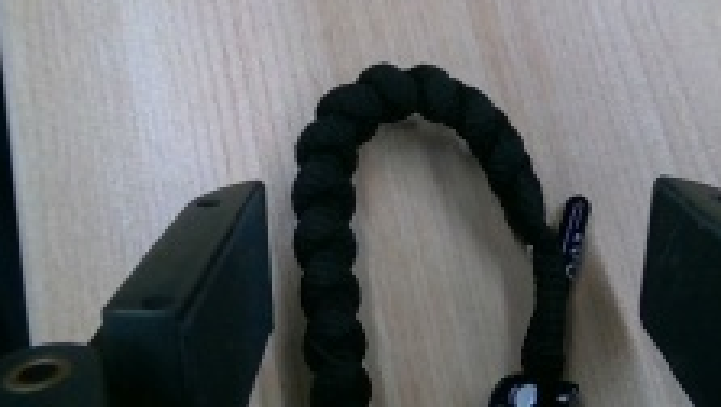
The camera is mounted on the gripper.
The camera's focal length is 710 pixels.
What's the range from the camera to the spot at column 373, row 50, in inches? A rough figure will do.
I'd say 5 inches.

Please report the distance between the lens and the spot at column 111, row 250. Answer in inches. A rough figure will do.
Approximately 5 inches.

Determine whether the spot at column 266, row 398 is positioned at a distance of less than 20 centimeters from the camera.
Yep

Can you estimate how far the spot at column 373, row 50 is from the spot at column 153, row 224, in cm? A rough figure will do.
About 5 centimeters, straight-line.

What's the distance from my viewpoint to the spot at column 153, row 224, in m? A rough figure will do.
0.12 meters, roughly.

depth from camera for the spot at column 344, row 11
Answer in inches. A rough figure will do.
Close to 5 inches.

